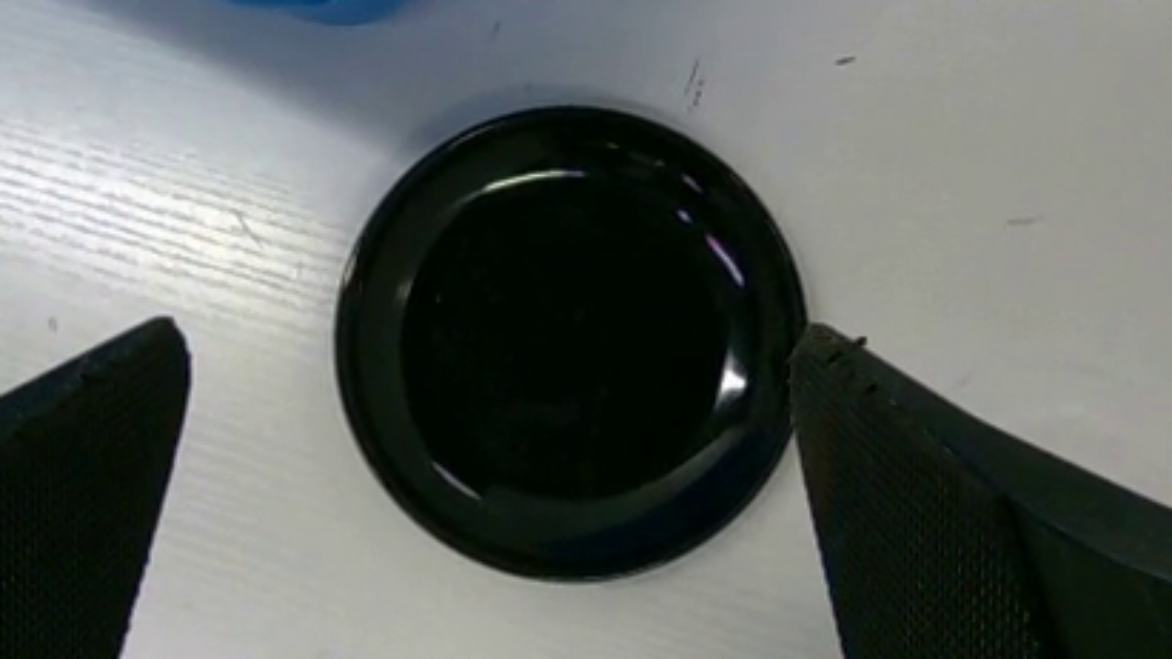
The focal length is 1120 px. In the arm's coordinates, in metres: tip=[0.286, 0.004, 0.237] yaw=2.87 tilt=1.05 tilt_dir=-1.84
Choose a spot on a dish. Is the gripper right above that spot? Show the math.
Dish: pixel (568, 340)
Spot straight below the gripper: (516, 379)
Error right in the image ~ 0.016 m
Error up in the image ~ 0.012 m
Image right, in the arm's axes = (cos(yaw), sin(yaw)) = (cos(2.87), sin(2.87)) = (-0.963, 0.268)
Image up, in the arm's axes = (-sin(yaw), cos(yaw)) = (-0.268, -0.963)
Move = error right * image right + error up * image up = 0.016 * (-0.963, 0.268) + 0.012 * (-0.268, -0.963) = (-0.019, -0.007) m
New position = tip + move = (0.286, 0.004) + (-0.019, -0.007) = (0.267, -0.003) m
Distance to move = sqrt((-0.019)**2 + (-0.007)**2) = 0.02025 m
Lined up (within 0.02 m)? 0.02025 >= 0.02, so no
